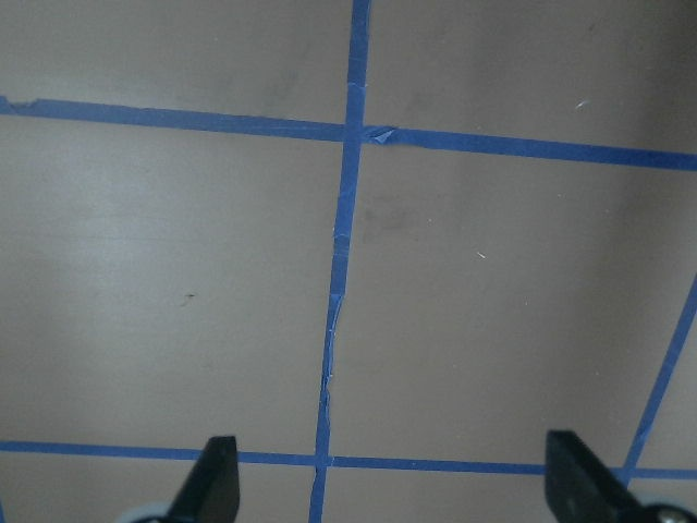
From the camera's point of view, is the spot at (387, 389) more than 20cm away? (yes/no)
Yes.
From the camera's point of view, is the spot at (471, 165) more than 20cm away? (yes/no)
Yes.
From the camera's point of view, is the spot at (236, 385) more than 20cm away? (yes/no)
Yes.
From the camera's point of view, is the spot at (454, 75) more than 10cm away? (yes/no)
Yes.
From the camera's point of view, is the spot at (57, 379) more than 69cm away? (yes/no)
No.
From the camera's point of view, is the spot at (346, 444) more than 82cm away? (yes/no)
No.
